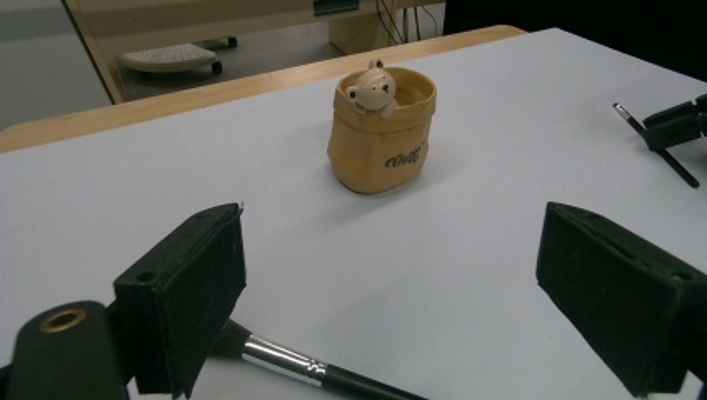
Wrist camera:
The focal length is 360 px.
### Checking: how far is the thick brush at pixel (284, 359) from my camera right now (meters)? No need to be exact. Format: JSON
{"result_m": 0.19}

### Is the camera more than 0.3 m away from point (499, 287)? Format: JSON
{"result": false}

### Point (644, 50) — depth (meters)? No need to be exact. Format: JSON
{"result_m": 1.04}

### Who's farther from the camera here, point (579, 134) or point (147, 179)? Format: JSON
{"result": "point (579, 134)"}

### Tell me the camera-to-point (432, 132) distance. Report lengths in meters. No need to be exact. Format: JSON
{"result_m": 0.37}

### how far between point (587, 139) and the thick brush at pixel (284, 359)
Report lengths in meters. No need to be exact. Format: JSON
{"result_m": 0.36}

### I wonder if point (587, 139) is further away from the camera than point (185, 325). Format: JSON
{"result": true}

